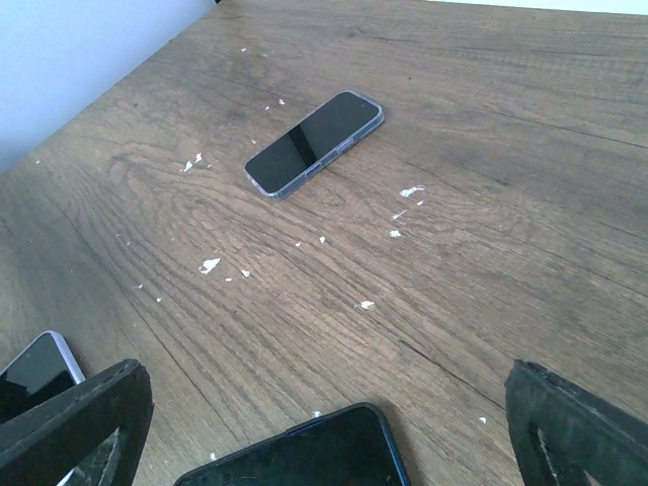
[request] Tell me the along-axis distance from the gripper's tips to the phone at (349, 115). Answer in m.
[reply] I'd say 0.363 m.
[request] Distance and direction, both horizontal and vertical, from the gripper's aim to the phone at (349, 115) in m?
[reply] Just 0.023 m right and 0.017 m up.
